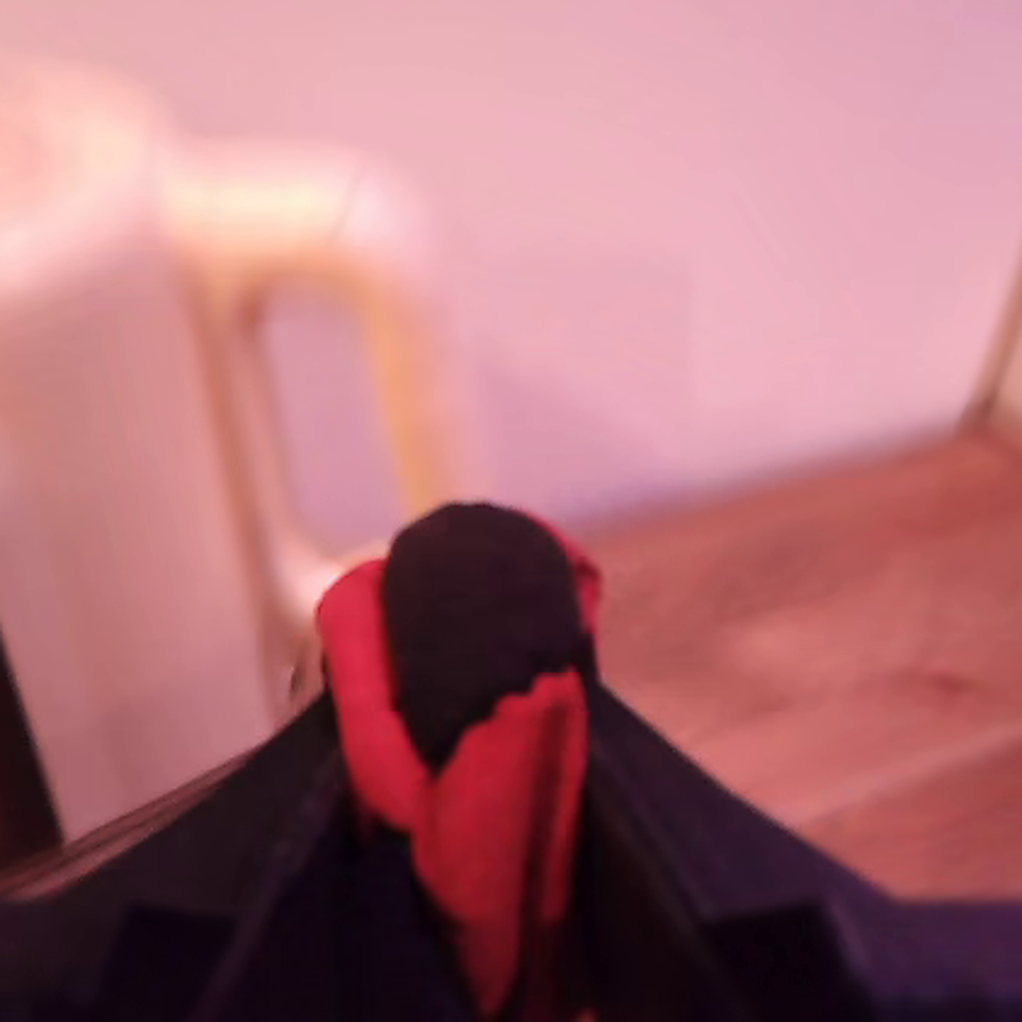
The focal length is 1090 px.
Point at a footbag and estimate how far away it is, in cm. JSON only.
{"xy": [464, 693], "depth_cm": 9.5}
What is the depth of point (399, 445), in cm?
31.0
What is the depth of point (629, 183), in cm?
45.6
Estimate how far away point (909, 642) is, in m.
0.501
